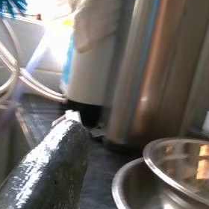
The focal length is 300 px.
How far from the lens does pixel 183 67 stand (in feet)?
1.196

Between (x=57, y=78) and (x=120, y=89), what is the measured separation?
196mm

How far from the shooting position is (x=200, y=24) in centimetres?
35.6

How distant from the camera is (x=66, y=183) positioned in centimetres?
7.6

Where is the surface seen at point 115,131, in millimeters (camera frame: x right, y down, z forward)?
(15, 34, 377)

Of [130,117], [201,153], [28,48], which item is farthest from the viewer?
[28,48]

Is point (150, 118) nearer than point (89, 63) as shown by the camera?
Yes

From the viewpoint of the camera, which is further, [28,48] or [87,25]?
[28,48]

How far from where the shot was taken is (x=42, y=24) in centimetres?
52.8

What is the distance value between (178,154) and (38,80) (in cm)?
33.7

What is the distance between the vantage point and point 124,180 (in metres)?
0.223

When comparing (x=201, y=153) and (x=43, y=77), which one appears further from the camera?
(x=43, y=77)

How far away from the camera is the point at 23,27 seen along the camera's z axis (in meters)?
0.521

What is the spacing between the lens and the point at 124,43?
389 millimetres

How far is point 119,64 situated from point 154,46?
0.055 meters

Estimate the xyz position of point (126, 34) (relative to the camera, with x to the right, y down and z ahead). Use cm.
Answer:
(2.9, -8.8, 38.5)

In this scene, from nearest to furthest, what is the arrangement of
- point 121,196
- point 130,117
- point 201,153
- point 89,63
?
point 121,196
point 201,153
point 130,117
point 89,63

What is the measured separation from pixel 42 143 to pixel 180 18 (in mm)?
309

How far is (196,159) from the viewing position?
27.0cm

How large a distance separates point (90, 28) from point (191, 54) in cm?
14.2

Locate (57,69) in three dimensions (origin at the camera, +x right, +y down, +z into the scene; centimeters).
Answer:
(-7.9, -6.1, 53.9)

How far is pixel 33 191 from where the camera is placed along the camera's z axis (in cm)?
6.3
